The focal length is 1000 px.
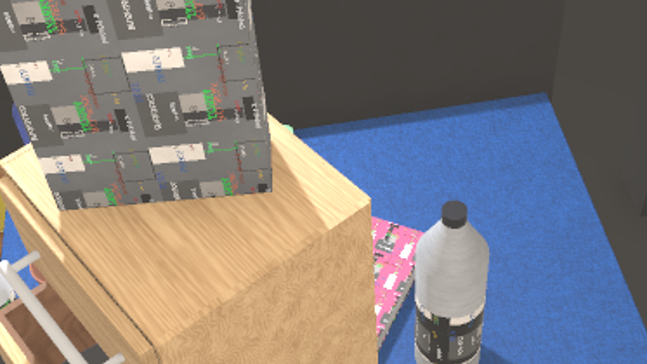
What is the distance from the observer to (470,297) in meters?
1.226

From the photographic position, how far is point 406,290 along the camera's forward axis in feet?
4.795

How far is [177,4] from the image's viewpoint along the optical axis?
64.7 centimetres

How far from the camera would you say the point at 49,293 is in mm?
937

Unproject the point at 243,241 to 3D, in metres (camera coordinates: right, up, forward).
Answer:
(-0.061, -0.046, 0.757)

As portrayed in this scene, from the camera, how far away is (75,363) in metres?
0.762

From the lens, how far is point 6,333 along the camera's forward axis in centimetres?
87.1

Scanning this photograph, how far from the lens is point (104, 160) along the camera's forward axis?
0.749 m

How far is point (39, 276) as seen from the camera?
146.6 cm

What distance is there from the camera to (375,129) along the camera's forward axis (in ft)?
5.572
